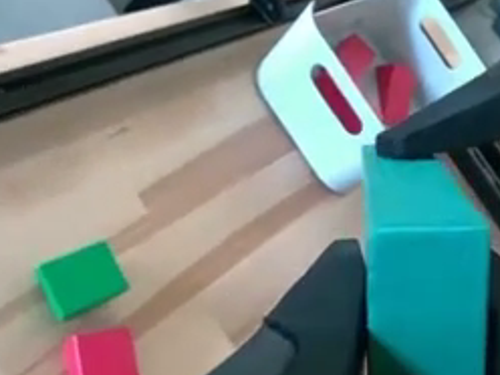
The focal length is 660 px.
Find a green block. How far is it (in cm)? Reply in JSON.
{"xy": [428, 246], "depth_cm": 7.9}
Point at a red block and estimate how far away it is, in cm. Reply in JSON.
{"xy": [99, 359], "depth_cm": 32.4}
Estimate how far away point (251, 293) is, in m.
0.422
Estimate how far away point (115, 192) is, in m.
0.389
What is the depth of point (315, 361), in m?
0.066
